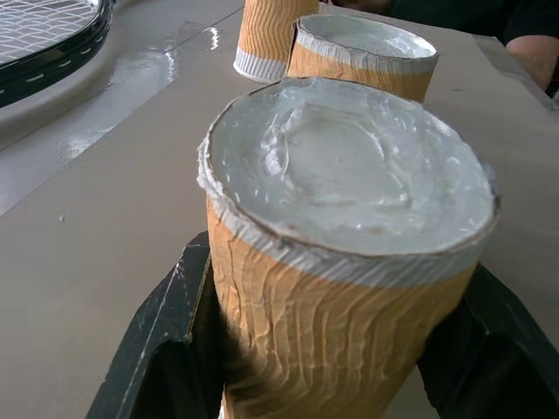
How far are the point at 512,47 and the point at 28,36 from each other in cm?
57.6

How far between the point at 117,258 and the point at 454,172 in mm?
111

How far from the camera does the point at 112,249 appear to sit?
0.126m

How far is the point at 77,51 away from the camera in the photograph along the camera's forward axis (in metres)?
0.229

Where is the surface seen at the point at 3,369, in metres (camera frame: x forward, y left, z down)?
(0.092, 0.075, 0.044)

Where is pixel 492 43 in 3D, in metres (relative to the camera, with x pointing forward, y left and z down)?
(0.522, -0.323, -0.255)

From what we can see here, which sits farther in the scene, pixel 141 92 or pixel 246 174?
pixel 141 92

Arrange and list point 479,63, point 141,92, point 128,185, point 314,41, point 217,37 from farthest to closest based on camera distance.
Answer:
point 479,63 > point 217,37 > point 141,92 > point 128,185 > point 314,41

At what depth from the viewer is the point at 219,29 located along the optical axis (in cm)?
35.8

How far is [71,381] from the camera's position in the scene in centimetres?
9.1

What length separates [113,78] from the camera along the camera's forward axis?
0.795 feet

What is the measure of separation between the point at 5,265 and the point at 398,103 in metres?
0.135

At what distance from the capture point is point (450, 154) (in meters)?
0.067

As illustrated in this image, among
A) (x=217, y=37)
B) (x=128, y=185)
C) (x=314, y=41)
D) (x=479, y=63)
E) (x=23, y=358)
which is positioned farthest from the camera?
(x=479, y=63)

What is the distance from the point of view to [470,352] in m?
0.061

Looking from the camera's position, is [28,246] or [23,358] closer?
[23,358]

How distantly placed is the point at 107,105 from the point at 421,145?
0.207 metres

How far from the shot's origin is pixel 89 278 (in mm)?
115

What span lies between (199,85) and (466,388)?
24.7 centimetres

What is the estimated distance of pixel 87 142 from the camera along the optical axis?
0.599ft

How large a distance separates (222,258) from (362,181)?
0.029m

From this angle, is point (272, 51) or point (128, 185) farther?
point (272, 51)

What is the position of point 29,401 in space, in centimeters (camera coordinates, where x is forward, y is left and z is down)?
(8.7, 6.4, 4.9)
